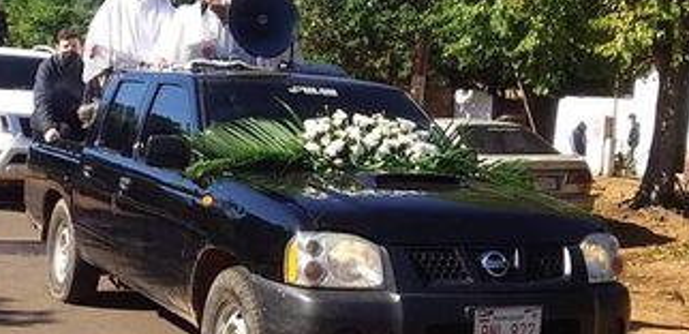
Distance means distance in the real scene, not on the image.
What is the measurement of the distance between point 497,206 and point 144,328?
3.01m

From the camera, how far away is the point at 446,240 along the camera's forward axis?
5128 mm

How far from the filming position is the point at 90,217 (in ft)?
25.1

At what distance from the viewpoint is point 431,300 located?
4.98 metres

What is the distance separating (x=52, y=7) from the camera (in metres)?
40.1

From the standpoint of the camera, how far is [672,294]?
11329mm

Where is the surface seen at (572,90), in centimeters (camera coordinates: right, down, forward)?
(548, -183, 3002)

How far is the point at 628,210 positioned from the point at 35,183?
33.6 ft

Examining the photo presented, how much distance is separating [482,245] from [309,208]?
2.42 ft

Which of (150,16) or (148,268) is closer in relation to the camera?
(148,268)

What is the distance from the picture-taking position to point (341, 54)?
2875 cm

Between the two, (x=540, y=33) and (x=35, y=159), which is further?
(x=540, y=33)

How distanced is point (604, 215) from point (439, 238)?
40.3ft

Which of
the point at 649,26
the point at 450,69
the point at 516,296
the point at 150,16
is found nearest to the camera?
the point at 516,296

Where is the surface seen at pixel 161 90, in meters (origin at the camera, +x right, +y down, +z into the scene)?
(-1.06, -0.44, 7.15)

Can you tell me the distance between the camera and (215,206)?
19.1ft

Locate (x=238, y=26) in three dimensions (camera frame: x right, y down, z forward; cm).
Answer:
(-71, -94, 829)

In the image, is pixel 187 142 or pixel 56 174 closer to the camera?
pixel 187 142

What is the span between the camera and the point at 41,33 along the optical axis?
133 ft

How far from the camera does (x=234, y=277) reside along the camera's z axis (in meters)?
5.49

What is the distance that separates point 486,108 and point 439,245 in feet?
83.1

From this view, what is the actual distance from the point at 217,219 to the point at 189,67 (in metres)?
1.78

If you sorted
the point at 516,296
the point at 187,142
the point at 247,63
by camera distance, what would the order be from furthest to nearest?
the point at 247,63 → the point at 187,142 → the point at 516,296
